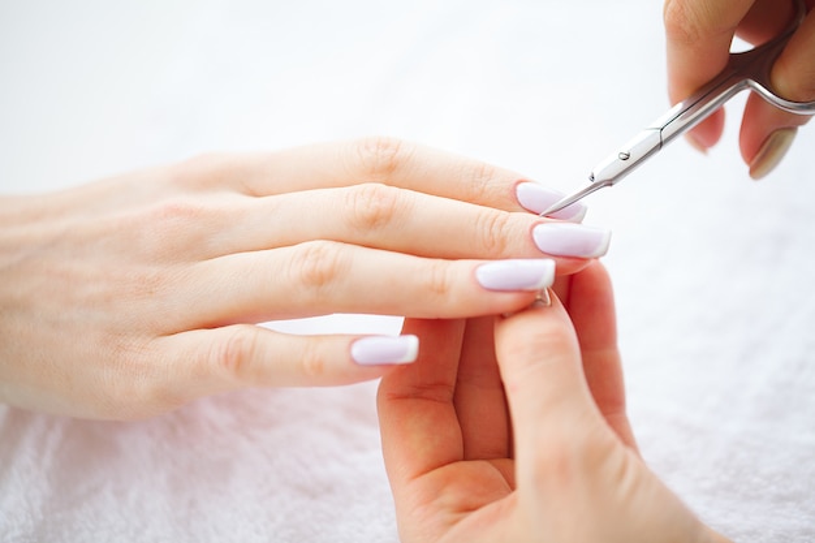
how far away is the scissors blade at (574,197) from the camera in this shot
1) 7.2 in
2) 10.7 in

2

